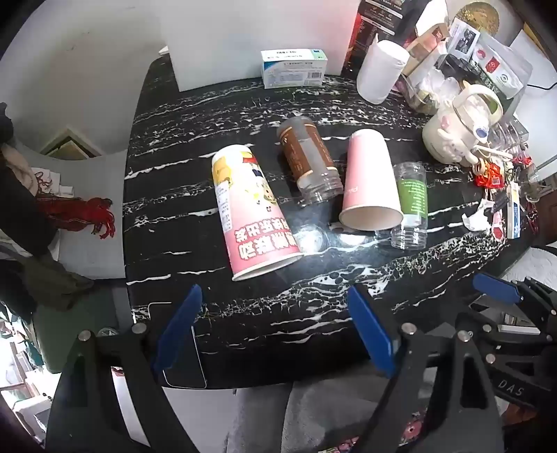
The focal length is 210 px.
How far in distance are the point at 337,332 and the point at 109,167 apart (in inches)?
35.78

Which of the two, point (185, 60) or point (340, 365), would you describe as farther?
point (185, 60)

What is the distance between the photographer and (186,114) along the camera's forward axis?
0.350 meters

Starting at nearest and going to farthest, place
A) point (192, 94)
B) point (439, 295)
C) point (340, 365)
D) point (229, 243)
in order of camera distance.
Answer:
point (229, 243) < point (340, 365) < point (439, 295) < point (192, 94)

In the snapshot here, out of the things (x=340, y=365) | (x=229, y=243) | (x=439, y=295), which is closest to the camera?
(x=229, y=243)

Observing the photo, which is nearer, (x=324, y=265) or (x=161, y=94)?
(x=324, y=265)

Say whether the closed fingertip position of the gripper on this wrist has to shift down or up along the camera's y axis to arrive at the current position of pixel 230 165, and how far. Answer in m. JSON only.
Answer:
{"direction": "up", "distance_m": 0.106}

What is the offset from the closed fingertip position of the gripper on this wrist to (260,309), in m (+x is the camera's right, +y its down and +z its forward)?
(-0.021, 0.085, 0.151)

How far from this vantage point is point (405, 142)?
34.7 centimetres

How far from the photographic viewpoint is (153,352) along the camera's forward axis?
0.201 feet

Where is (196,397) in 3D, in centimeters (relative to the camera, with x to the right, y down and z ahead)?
(-41.1, 90.1, 78.2)

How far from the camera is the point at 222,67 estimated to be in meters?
0.332

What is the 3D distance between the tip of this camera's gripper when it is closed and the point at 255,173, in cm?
16.1

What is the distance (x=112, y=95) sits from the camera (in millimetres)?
457

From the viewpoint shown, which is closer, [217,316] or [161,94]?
[217,316]

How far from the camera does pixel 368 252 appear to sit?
0.301 meters

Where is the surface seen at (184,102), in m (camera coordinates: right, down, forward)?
(-0.184, -0.244, 0.357)

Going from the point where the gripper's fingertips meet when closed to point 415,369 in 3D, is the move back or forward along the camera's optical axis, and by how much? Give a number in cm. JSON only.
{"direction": "back", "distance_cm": 8.3}

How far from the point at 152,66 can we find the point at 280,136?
467 millimetres

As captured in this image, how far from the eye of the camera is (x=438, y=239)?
0.306 meters

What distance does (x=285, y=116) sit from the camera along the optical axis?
1.147 ft

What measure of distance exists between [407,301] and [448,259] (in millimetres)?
124

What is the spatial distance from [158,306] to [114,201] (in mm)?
558

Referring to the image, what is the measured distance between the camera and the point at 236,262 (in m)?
0.221

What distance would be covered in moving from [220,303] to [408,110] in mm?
537

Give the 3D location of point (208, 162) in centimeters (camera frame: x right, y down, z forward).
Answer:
(-10.9, -9.9, 32.7)

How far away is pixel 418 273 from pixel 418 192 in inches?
5.31
